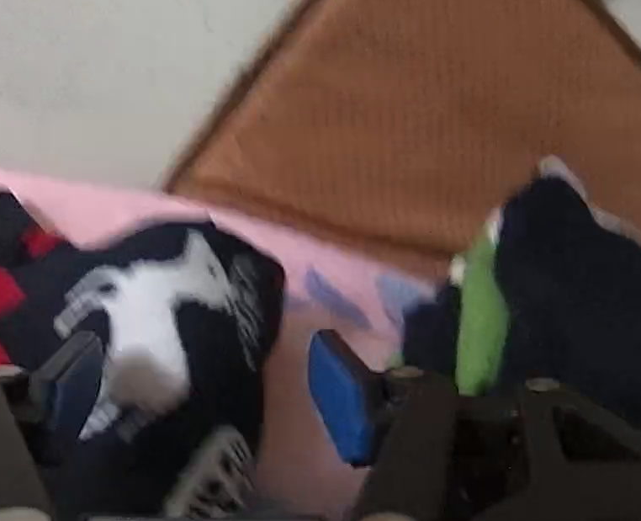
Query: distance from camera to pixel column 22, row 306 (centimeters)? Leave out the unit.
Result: 18.5
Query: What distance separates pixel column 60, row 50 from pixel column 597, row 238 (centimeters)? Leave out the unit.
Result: 26.6
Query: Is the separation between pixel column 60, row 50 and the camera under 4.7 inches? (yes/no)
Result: No
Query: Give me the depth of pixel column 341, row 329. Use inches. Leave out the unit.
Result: 11.3
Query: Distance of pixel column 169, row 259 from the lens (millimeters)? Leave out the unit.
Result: 199
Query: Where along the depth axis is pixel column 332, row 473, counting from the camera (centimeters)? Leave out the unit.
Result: 20.8
